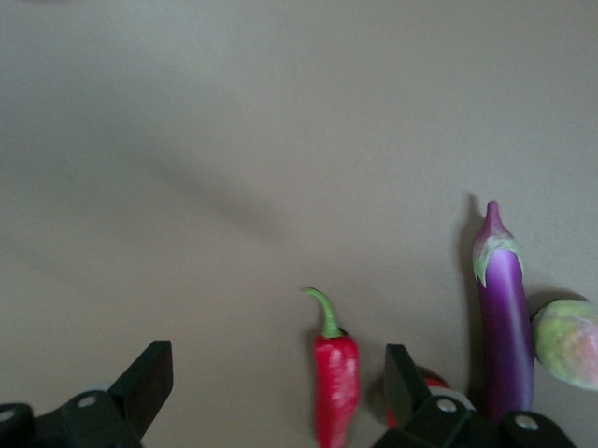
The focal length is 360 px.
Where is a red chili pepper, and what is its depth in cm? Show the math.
Pixel: (337, 354)
Edge pixels: (316, 368), (357, 365)
Size in the image = √((357 − 316)² + (368 − 365)²) = 41 px
Actual size ≈ 3.7 cm
Distance from the camera = focal length × actual size ÷ size in the image = 360 × 3.7 ÷ 41 = 32.5 cm
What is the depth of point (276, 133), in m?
0.32
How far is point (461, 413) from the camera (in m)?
0.10
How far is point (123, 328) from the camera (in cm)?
35.9
